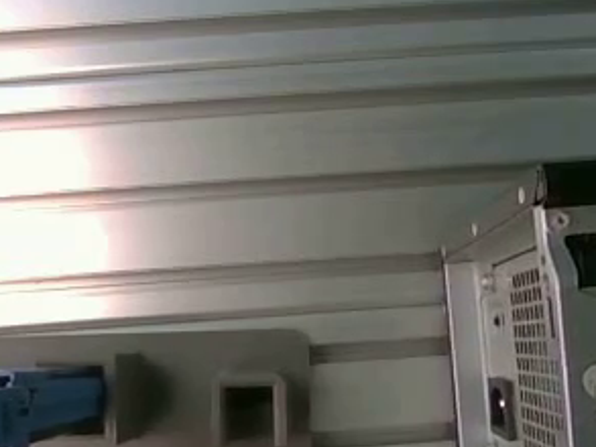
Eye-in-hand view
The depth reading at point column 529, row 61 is 38.9 centimetres.
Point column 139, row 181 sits 38.5 centimetres from the camera.
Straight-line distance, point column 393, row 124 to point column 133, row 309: 15.0 centimetres.
